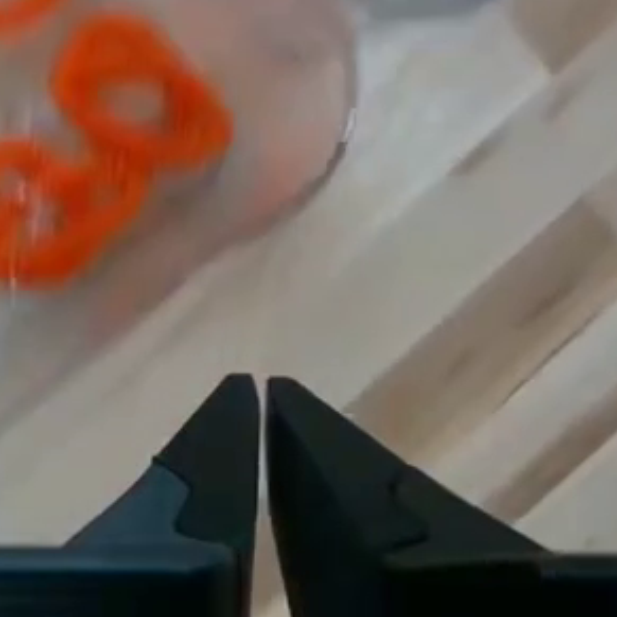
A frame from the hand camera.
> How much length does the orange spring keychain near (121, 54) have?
6.3 cm.
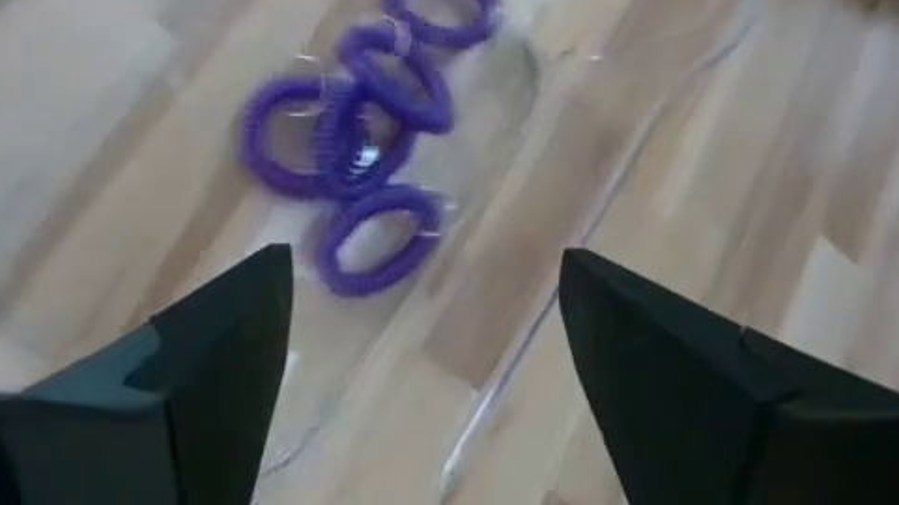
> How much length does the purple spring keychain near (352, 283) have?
5.7 cm.
